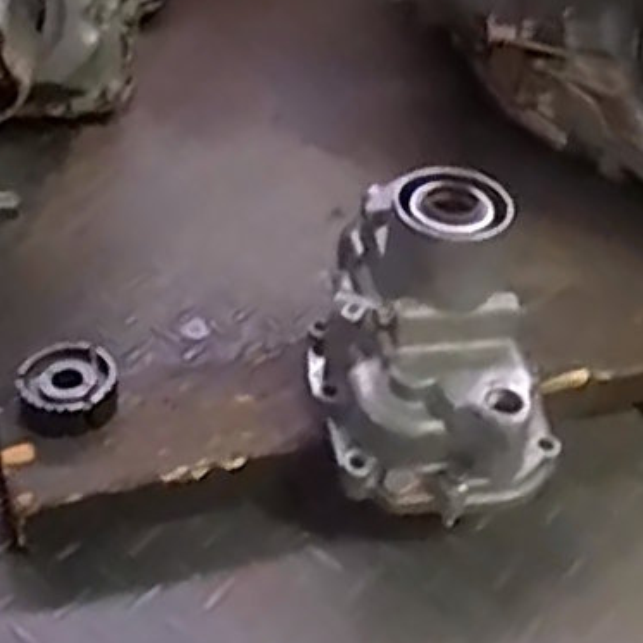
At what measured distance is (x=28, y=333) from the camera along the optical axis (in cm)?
79.2

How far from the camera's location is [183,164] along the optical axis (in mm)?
948

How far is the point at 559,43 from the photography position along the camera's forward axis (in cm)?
95.2

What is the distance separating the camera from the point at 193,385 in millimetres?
678

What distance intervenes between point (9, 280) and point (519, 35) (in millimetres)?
484

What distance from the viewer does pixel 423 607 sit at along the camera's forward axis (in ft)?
2.020

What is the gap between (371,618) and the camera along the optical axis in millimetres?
609

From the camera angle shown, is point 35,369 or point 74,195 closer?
point 35,369

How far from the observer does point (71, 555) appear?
0.631 m

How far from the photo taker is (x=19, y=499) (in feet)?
2.008

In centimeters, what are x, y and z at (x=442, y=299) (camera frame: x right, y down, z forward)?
(6.6, -1.3, 60.8)

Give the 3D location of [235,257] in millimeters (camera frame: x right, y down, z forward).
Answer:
(-69, -51, 870)

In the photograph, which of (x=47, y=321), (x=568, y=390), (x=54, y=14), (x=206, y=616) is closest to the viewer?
(x=206, y=616)

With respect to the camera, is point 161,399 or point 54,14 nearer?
point 161,399

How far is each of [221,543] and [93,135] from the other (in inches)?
19.12

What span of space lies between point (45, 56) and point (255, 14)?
1.188ft

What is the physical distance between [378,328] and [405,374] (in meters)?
0.032

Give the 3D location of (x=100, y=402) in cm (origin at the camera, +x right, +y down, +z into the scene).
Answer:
(-13.1, 4.8, 64.9)

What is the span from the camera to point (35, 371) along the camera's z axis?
2.154 ft

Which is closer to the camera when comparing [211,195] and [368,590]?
[368,590]

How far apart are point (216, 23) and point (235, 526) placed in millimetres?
681

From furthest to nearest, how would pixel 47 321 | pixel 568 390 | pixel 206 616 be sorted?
pixel 47 321, pixel 568 390, pixel 206 616

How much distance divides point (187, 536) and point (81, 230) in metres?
0.320
